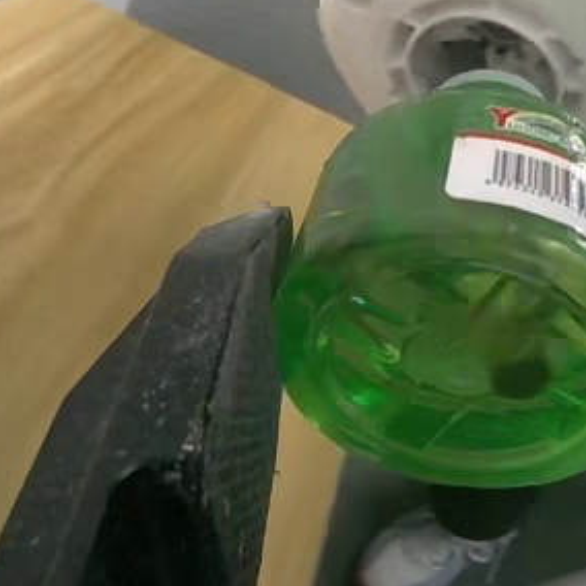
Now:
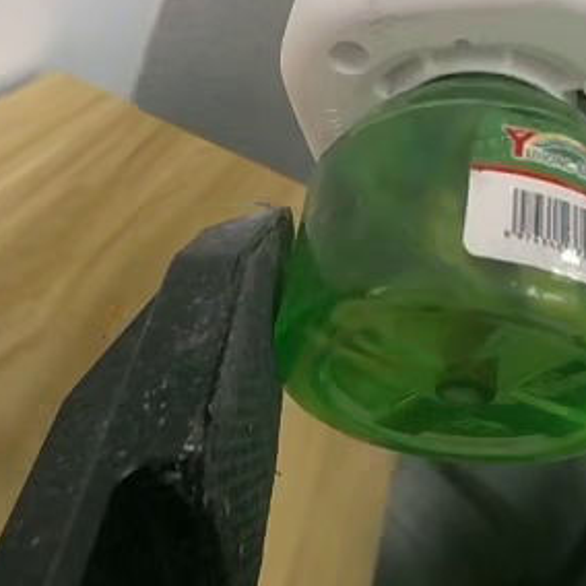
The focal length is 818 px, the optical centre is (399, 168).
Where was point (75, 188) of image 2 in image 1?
[64, 90]
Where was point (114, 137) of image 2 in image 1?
[104, 43]
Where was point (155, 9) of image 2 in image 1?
out of view
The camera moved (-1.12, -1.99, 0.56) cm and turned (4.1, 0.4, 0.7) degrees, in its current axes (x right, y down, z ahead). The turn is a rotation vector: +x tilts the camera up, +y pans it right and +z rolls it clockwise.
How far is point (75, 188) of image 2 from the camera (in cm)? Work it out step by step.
Same point in image 1: (64, 90)
Lens distortion: small
Without the rotation = (64, 90) rotated by (-4.1, -0.4, -0.7) degrees = (58, 153)
Parallax in y = 153 - 188 = -35 px
Pixels from centre = 153 - 168 = -15 px
Depth = (focal length * move down - pixels from centre * move ahead) / parallax = (818 * (-1.99) - (-15) * 0.56) / (-35) = (-1627.82 - (-8.4)) / (-35) = -1619.42 / (-35) = 46.3 cm
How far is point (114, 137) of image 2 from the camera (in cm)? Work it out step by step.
Same point in image 1: (104, 43)
Lens distortion: small
Without the rotation = (104, 43) rotated by (-4.1, -0.4, -0.7) degrees = (99, 106)
Parallax in y = 106 - 137 = -31 px
Pixels from centre = 106 - 168 = -62 px
Depth = (focal length * move down - pixels from centre * move ahead) / parallax = (818 * (-1.99) - (-62) * 0.56) / (-31) = (-1627.82 - (-34.72)) / (-31) = -1593.1 / (-31) = 51.4 cm
